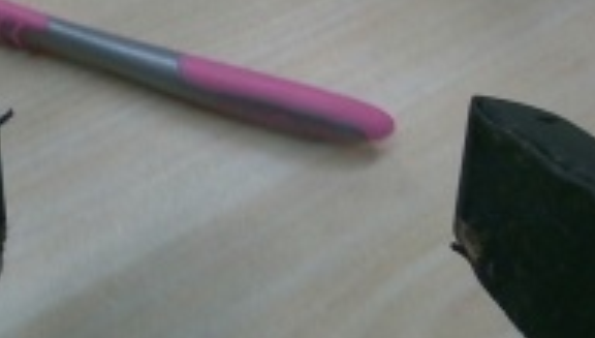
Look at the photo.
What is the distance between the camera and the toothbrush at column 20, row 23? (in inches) 5.6
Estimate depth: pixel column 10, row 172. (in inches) 5.4
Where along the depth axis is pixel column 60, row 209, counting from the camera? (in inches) 5.3
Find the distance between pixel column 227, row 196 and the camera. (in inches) 5.7
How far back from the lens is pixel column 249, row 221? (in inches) 5.7
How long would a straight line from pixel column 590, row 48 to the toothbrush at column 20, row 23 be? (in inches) 5.6
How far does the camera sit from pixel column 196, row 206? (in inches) 5.6
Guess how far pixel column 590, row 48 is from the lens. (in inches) 7.3
